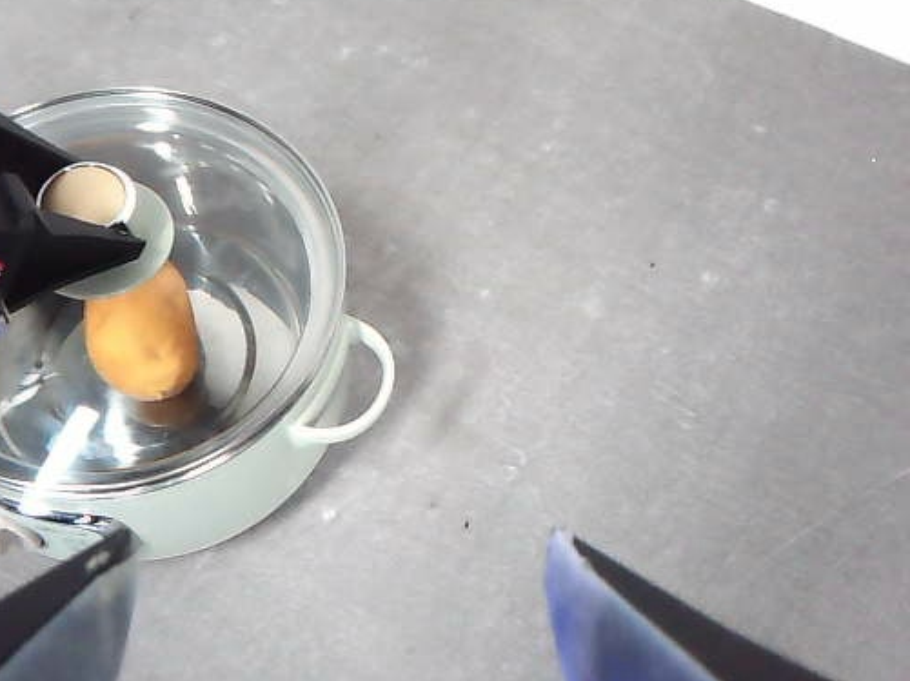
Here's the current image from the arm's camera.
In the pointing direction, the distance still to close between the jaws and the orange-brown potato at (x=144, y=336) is 31 cm.
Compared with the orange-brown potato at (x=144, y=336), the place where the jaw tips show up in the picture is lower.
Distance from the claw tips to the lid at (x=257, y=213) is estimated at 37 cm.
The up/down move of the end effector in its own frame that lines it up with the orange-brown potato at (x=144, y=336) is 6 cm down.
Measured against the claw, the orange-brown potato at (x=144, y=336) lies left.
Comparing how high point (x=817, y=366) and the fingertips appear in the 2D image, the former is higher.
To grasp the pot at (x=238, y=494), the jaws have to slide left.
